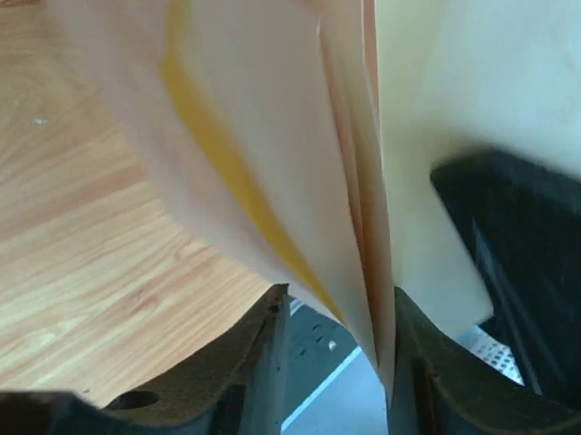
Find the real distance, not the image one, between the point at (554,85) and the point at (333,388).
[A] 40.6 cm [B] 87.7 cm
[A]
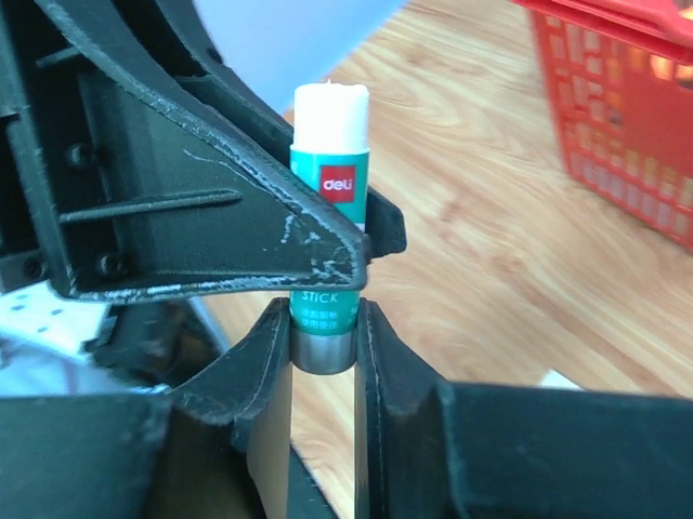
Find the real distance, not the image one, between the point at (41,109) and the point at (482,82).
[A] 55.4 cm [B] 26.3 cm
[A]
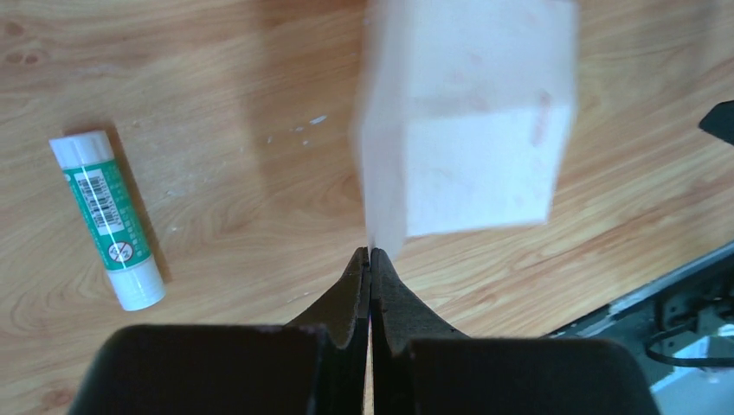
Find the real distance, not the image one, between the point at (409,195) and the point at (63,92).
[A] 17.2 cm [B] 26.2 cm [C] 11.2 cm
[A]
